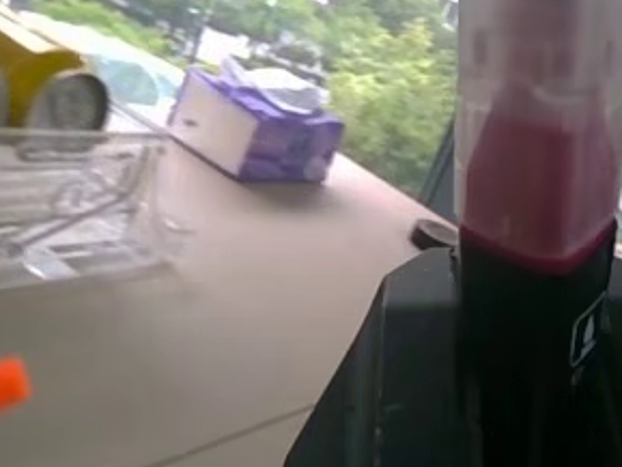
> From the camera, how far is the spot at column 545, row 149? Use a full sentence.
Measured from the camera, the spot at column 545, row 149 is 6.1 cm away.
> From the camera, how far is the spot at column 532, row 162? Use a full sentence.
Measured from the camera, the spot at column 532, row 162 is 6.2 cm away.
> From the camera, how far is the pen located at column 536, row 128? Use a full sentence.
Measured from the camera, the pen located at column 536, row 128 is 6.1 cm away.
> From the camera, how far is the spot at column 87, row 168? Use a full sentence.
Measured from the camera, the spot at column 87, row 168 is 43.6 cm away.
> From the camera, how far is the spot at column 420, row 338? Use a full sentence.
Measured from the camera, the spot at column 420, row 338 is 7.0 cm away.
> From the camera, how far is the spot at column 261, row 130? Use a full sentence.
Measured from the camera, the spot at column 261, row 130 is 65.4 cm away.
